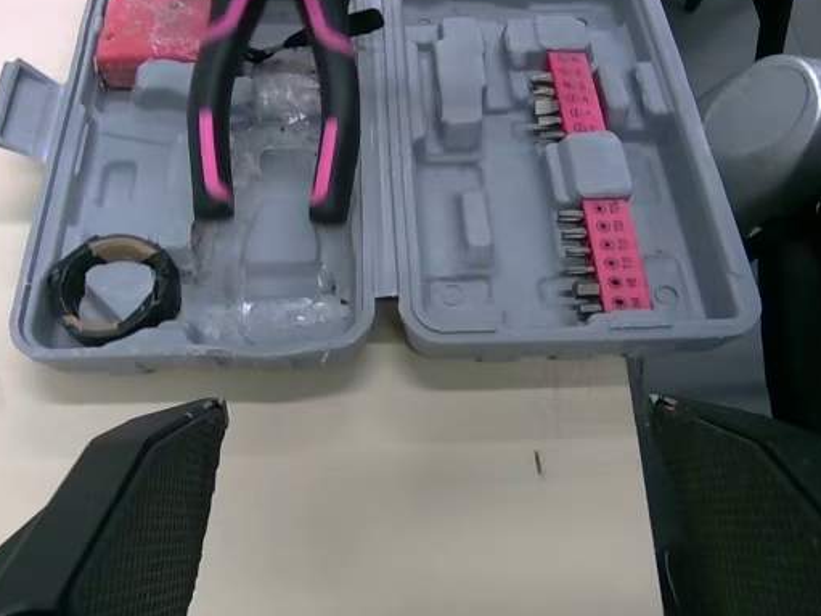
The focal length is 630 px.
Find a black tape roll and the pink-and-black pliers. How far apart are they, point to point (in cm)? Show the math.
Black tape roll: pixel (161, 304), depth: about 21.5 cm
Pink-and-black pliers: pixel (222, 44), depth: about 22.3 cm
Difference in the image plane: about 9.5 cm
Depth difference = 22.3 - 21.5 = 0.8 cm
Total distance = sqrt(difference in the image plane^2 + depth difference^2) = sqrt(9.5^2 + 0.8^2) = 9.5 cm
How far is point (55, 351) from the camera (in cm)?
20.2
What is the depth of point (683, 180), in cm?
23.3
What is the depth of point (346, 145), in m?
0.220
